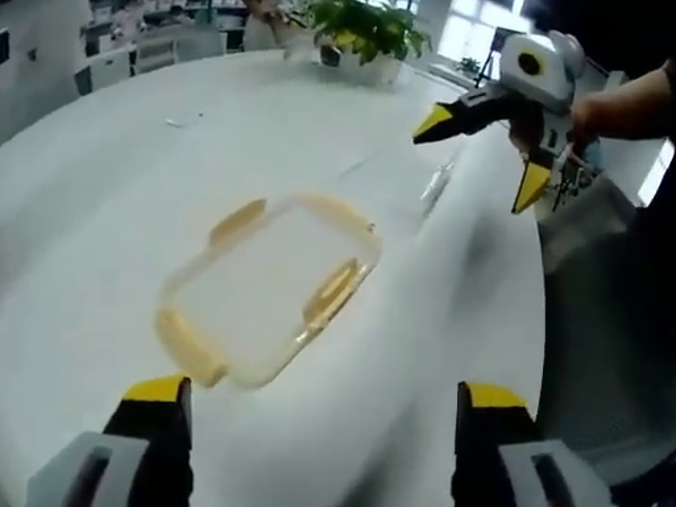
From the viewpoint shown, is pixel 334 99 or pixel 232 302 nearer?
pixel 232 302

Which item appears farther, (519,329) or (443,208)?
(443,208)

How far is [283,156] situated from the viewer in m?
0.34

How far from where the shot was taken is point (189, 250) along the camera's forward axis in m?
0.21

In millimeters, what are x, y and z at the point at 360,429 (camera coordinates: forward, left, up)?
(151, -15, -112)

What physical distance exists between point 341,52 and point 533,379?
936 mm

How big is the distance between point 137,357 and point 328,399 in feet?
0.44

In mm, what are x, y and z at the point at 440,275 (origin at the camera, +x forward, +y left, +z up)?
(256, -99, -22)

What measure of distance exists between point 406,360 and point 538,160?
0.20 metres

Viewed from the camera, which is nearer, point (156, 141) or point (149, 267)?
point (149, 267)

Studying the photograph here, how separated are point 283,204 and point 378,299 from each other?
0.438 feet

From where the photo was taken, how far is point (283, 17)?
990mm

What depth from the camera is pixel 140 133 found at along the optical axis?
33.5 cm

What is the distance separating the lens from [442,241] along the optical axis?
29.1 cm

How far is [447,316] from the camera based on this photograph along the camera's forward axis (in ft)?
0.74

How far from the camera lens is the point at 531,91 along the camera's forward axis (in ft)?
0.61

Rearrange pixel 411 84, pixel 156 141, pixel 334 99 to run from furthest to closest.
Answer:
pixel 411 84 > pixel 334 99 > pixel 156 141

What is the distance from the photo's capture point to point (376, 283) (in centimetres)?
23.3

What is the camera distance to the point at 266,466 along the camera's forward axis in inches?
4.87

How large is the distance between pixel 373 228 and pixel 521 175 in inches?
19.87

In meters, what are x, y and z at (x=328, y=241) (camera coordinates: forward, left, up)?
(0.253, 0.008, 0.011)

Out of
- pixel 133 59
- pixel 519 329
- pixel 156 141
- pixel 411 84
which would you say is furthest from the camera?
pixel 133 59

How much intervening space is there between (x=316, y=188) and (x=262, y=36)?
54.88 inches
